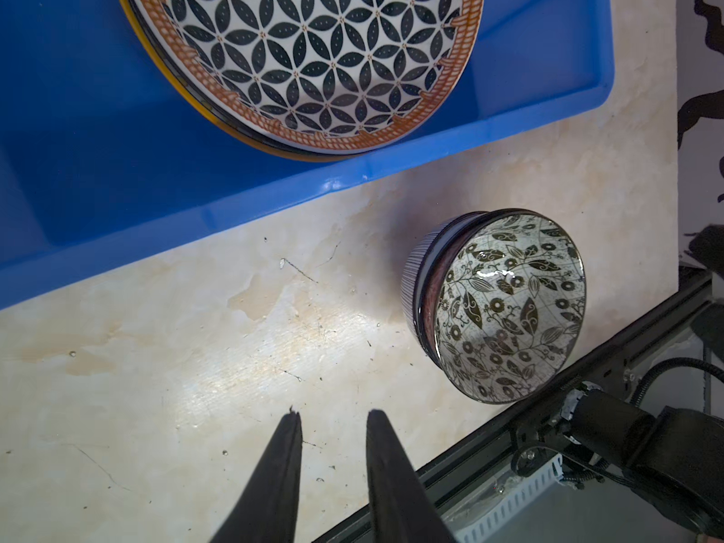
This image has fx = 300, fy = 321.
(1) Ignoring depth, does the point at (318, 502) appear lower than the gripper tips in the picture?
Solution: Yes.
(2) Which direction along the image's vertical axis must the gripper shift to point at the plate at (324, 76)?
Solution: Up.
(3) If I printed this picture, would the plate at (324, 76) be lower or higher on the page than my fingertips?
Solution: The plate at (324, 76) is higher in the picture.
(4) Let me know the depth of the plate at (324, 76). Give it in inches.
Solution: About 7.7 inches from the camera.
